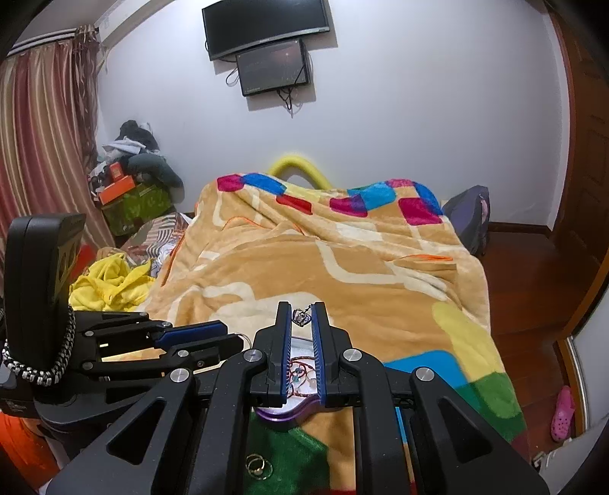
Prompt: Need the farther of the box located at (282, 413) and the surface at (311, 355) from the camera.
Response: the surface at (311, 355)

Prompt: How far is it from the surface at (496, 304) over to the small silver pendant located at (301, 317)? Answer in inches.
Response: 47.7 inches

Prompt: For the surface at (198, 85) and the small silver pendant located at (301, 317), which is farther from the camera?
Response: the surface at (198, 85)

